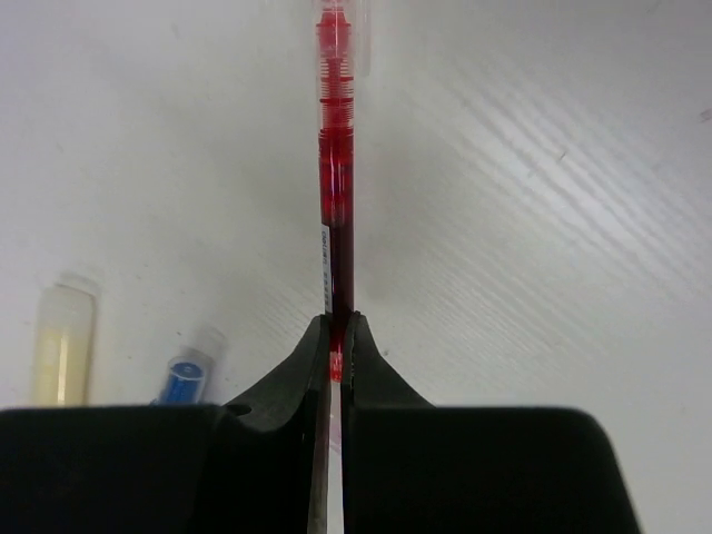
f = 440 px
the point at (339, 314) depth from viewpoint	14.0 centimetres
the point at (309, 57) distance from viewpoint	16.8 centimetres
the point at (62, 67) camera depth	18.5 centimetres
the point at (409, 338) distance from viewpoint	18.9 centimetres
the point at (384, 187) distance from lens	17.6 centimetres
depth reading for the point at (233, 203)	18.7 centimetres
